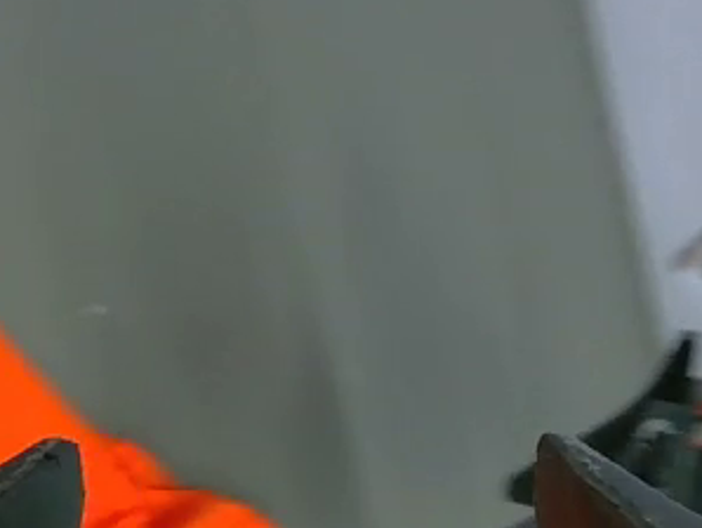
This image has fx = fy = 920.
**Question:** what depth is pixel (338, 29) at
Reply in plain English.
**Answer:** Seen from the camera, pixel (338, 29) lies at a depth of 65.9 cm.

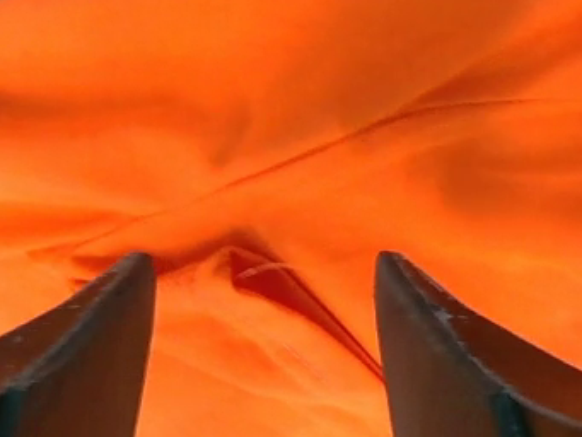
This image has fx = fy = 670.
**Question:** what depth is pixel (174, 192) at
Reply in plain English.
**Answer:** Seen from the camera, pixel (174, 192) lies at a depth of 19.3 cm.

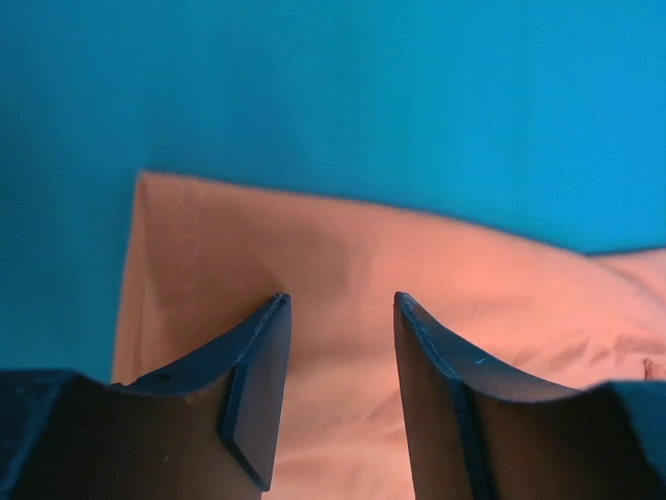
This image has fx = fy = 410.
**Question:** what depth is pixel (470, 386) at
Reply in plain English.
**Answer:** Seen from the camera, pixel (470, 386) lies at a depth of 6.5 cm.

